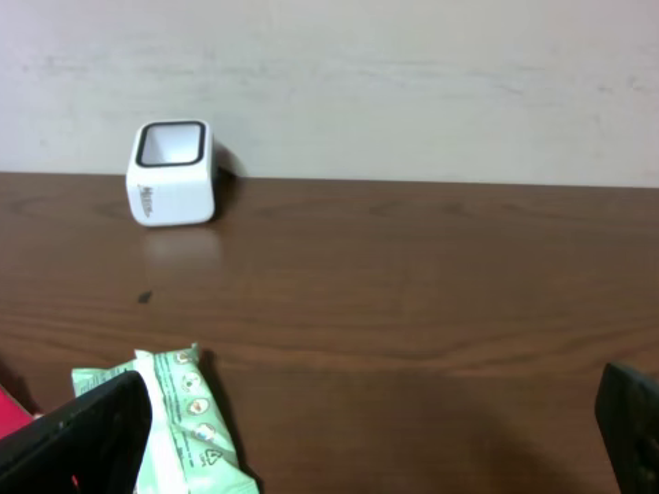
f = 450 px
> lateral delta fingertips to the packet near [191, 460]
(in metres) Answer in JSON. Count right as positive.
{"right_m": -0.092}
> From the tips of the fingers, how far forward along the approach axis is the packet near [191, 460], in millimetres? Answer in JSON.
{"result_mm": 92}
